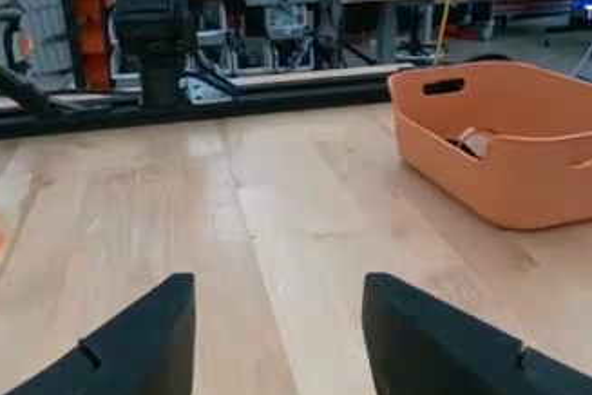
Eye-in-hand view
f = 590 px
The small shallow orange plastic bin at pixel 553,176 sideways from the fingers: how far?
right by 21.9cm
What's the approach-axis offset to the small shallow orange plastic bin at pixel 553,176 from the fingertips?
28.8cm
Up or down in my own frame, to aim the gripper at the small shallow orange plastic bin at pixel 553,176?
down
